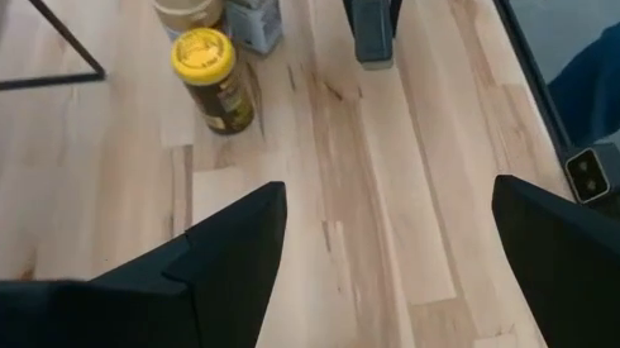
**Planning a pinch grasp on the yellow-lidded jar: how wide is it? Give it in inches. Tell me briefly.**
Maybe 1.7 inches.

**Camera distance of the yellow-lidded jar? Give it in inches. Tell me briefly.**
I'd say 12.8 inches.

